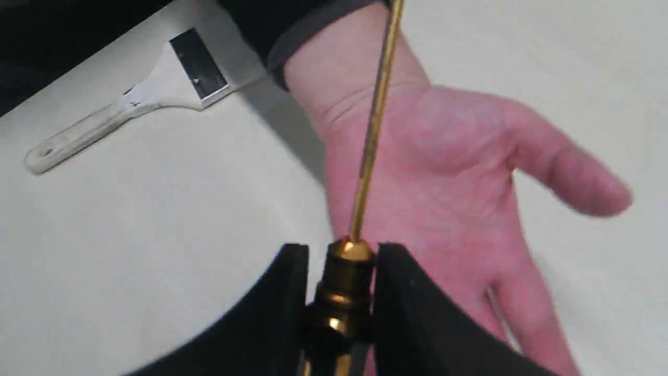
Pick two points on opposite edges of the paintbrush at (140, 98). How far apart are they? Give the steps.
Real size ≈ 19.5 cm
Edge pixels: (24, 163), (213, 59)
Size in pixels = sqrt((213 - 24)^2 + (163 - 59)^2) = 216 px
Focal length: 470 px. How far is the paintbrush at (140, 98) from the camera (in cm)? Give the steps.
Distance = focal length * real size / size in pixels = 470 * 19.5 / 216 = 42.4 cm
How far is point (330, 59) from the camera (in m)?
0.218
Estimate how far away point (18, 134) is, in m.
0.454
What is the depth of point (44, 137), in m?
0.446
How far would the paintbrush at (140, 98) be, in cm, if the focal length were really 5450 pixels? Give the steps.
Distance = focal length * real size / size in pixels = 5450 * 19.5 / 216 = 492.0 cm
